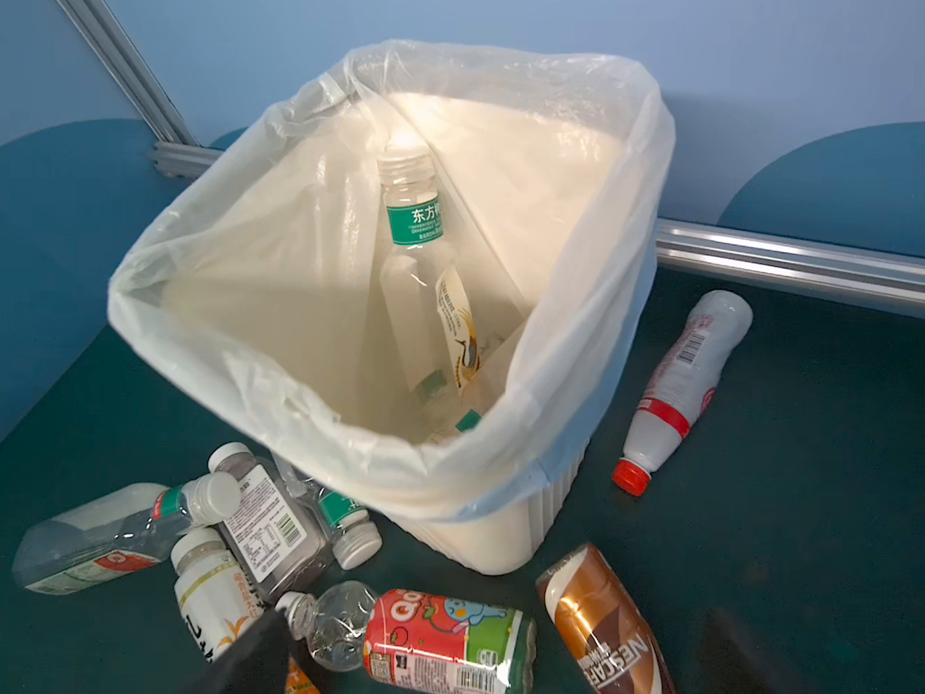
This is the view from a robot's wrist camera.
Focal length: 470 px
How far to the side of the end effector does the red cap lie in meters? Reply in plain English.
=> My estimate is 0.132 meters right.
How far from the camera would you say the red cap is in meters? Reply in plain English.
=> Roughly 0.417 meters from the viewpoint.
